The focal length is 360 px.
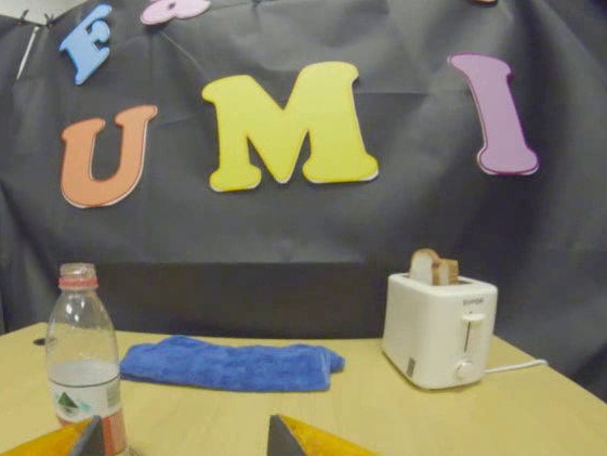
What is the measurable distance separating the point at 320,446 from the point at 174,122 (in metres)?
0.831

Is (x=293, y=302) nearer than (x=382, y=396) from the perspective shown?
No

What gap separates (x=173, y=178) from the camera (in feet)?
2.537

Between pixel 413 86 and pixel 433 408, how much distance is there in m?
0.647

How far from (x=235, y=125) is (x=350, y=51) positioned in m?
0.331

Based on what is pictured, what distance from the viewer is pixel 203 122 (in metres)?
0.769

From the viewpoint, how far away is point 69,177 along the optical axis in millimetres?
804

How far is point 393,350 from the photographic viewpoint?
0.586 metres

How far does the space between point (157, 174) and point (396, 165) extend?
0.528m

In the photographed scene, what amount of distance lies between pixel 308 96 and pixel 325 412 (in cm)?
65.1

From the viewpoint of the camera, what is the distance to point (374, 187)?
0.687m

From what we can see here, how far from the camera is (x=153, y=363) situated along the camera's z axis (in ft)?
1.612

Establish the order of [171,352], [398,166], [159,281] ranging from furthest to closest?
[159,281]
[398,166]
[171,352]

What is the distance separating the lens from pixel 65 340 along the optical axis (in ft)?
0.640

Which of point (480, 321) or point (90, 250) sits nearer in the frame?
point (480, 321)

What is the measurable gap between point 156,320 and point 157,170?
0.406 m

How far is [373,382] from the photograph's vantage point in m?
0.500

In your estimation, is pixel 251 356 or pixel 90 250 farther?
pixel 90 250

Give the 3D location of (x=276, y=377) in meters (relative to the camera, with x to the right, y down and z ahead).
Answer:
(-0.030, 0.250, 0.494)

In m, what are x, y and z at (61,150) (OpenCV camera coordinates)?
(-0.656, -0.292, 0.835)

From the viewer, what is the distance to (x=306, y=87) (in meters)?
0.720

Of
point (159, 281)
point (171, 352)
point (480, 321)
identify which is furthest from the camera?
point (159, 281)

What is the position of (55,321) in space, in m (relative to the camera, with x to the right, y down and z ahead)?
(-0.173, 0.071, 0.199)
